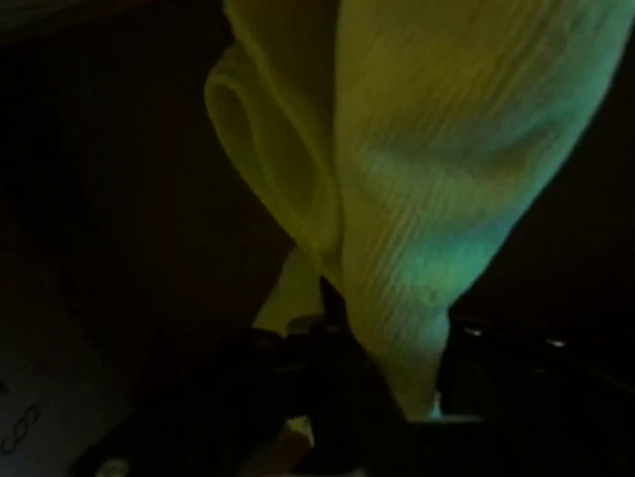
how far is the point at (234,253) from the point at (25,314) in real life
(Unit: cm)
About 16.6 cm.
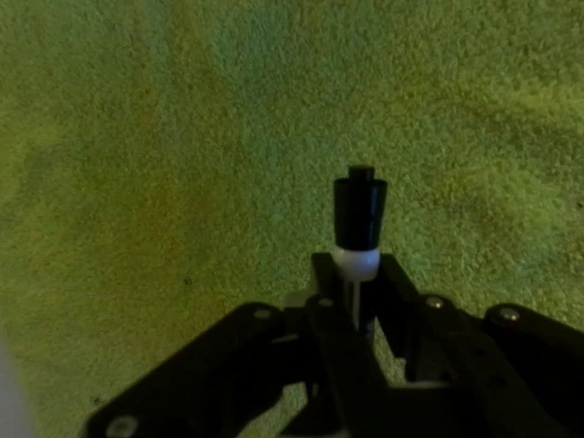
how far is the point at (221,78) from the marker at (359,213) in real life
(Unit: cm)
About 9.4 cm.
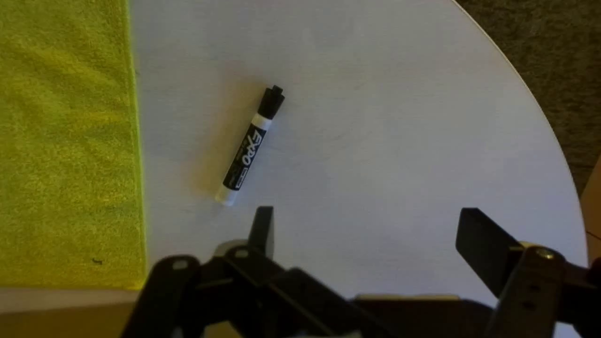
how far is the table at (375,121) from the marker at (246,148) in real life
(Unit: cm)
About 12.9 cm.
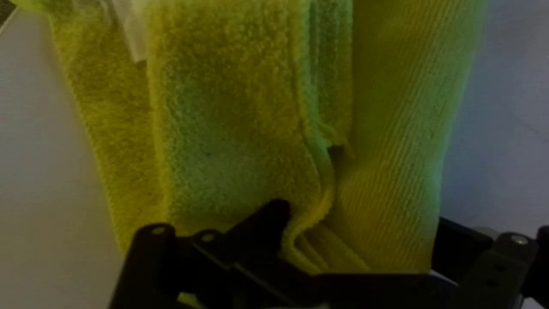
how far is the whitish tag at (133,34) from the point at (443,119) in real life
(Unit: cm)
About 12.2 cm.
